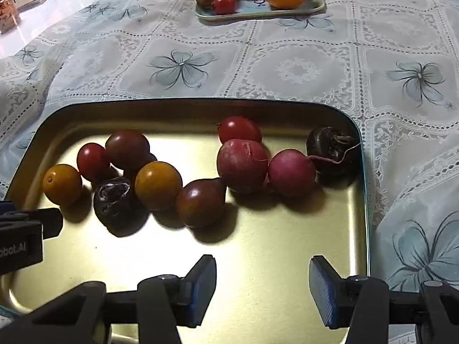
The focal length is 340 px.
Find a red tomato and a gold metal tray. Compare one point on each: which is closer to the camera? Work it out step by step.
Red tomato: at (240, 128), depth ≈ 28.0 cm
Gold metal tray: at (263, 311), depth ≈ 22.1 cm
Comparison: 22.1 < 28.0
Answer: gold metal tray
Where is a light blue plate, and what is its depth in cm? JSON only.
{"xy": [248, 9], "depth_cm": 45.8}
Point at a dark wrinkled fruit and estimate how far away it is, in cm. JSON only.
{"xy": [116, 206], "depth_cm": 25.1}
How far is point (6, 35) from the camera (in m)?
0.760
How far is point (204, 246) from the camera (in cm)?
25.1
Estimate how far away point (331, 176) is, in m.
0.272
